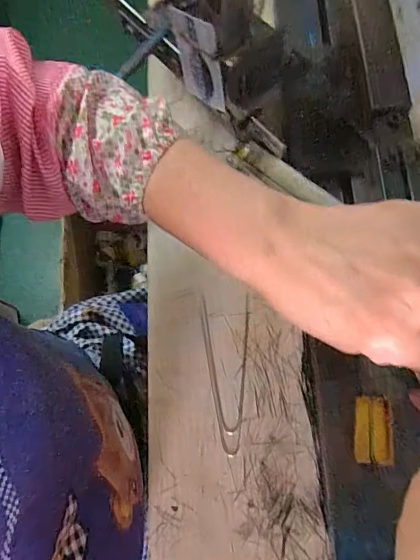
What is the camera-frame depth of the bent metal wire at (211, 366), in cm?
41.5
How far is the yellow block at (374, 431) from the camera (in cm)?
34.1
